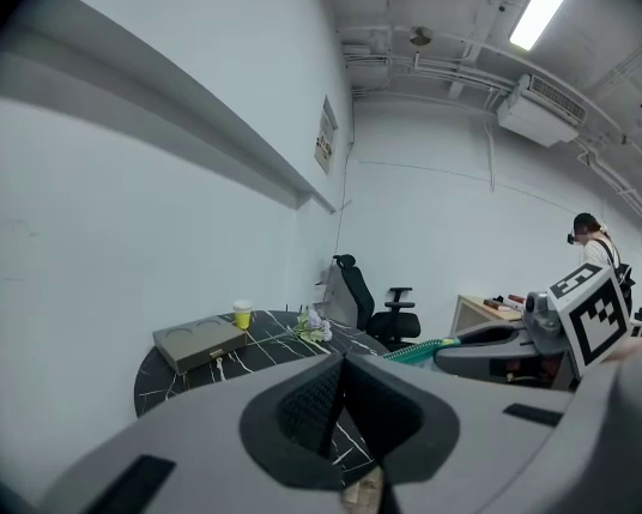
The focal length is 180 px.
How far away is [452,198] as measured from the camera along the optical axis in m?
1.70

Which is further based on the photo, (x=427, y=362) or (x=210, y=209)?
(x=210, y=209)

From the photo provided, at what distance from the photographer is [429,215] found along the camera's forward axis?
5.837 feet

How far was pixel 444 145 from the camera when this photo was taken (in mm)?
1679

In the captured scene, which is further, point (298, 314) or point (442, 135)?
point (442, 135)

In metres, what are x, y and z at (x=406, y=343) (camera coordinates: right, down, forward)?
(0.953, 0.973, 1.767)

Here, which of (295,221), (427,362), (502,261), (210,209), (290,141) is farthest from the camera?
(502,261)

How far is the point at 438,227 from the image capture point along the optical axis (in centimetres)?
175.5

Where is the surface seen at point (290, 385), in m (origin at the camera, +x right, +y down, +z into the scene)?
(-0.014, 0.055, 0.068)

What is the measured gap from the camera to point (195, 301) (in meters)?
0.64

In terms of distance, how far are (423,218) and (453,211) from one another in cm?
37.5

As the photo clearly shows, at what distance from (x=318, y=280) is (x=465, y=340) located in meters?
1.71

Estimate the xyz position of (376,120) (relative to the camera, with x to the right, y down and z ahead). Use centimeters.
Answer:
(64.5, -169.2, 187.3)

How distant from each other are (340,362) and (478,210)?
2425 millimetres

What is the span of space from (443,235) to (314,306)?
161.3 centimetres

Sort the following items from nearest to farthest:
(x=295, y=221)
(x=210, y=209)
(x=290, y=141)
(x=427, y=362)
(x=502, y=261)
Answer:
1. (x=427, y=362)
2. (x=210, y=209)
3. (x=290, y=141)
4. (x=295, y=221)
5. (x=502, y=261)

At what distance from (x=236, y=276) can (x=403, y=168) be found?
199.4 cm

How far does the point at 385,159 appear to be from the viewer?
188.2 centimetres

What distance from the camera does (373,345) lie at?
0.64 meters

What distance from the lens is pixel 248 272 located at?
0.95 metres

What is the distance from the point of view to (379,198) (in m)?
1.92

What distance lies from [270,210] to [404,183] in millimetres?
1550

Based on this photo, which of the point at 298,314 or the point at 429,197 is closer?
the point at 298,314
